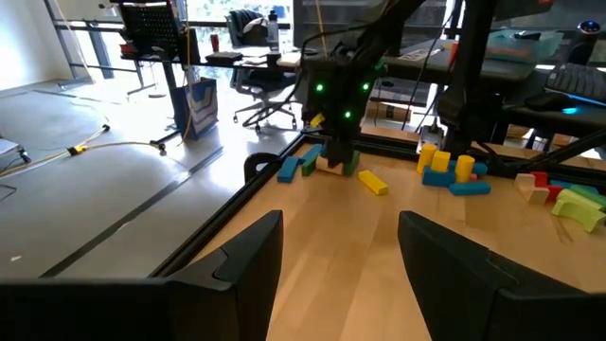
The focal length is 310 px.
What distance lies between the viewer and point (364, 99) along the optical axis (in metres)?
0.521

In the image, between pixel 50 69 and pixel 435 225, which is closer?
pixel 435 225

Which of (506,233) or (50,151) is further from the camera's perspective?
(50,151)

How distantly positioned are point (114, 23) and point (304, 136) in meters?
3.883

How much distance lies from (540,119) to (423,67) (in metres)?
0.350

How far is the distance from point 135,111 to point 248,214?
3456 mm

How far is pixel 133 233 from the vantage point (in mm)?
1748

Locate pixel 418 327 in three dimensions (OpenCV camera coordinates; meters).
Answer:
(0.133, 0.180, 0.358)

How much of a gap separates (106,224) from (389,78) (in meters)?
1.774

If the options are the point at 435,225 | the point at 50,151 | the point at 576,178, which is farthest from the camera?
the point at 50,151

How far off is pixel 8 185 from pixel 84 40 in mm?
2436

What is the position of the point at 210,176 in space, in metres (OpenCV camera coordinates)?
(-0.707, 0.021, 2.274)

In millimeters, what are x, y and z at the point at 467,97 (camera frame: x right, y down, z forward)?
(316, -150, 595)

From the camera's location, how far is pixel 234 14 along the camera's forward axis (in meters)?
2.770

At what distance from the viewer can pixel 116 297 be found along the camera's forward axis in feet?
0.116

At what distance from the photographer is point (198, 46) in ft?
6.915

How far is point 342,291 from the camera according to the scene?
403mm

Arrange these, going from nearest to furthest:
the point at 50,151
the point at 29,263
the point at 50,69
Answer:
the point at 29,263
the point at 50,151
the point at 50,69

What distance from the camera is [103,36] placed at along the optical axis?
144.78 inches

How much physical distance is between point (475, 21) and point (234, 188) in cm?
184.6

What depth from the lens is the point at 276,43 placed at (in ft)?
8.066

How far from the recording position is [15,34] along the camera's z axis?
3.707 meters

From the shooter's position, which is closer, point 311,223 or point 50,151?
point 311,223
